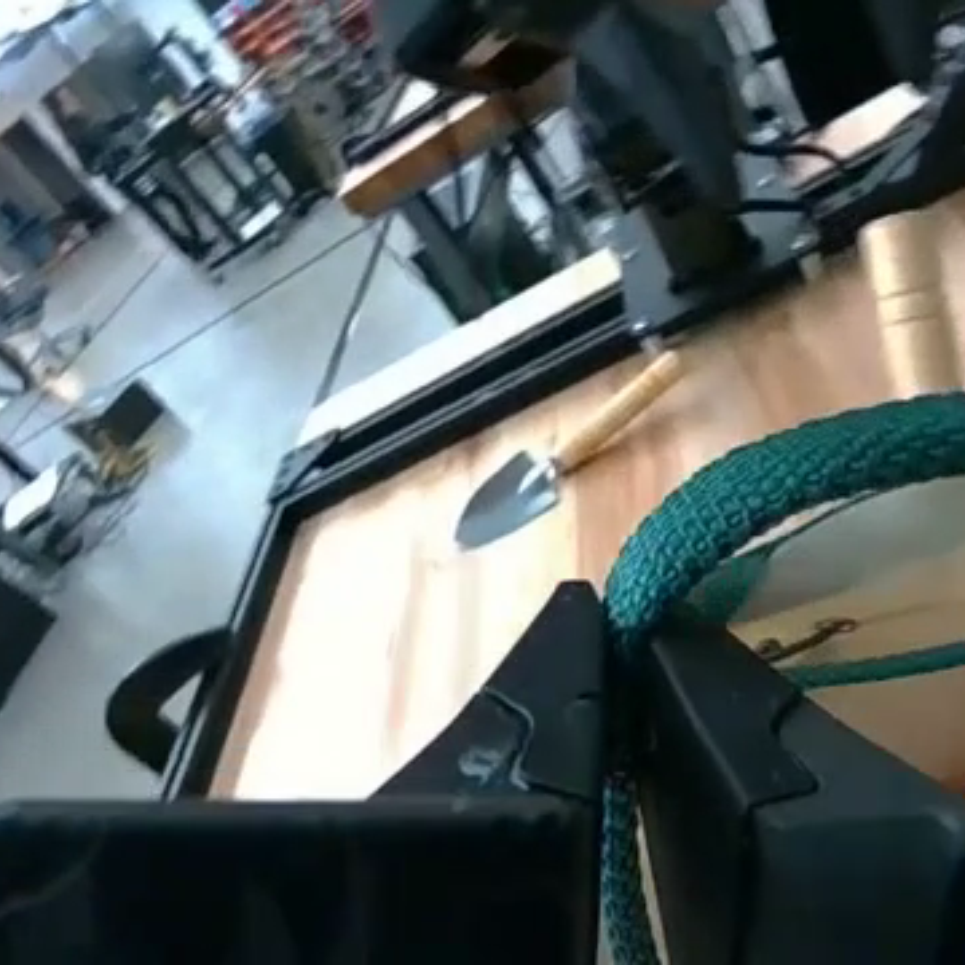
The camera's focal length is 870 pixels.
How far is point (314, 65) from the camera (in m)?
5.389
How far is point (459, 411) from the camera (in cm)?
65.0
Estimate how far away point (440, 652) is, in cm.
48.4
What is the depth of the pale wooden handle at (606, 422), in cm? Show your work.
Actual span ≈ 9.7 cm
Edges: (557, 467), (676, 359)
Span in the image = √((676 − 557)² + (467 − 359)²) = 161 px
Depth = focal length × actual span / span in the image = 870 × 9.7 / 161 = 52.4 cm
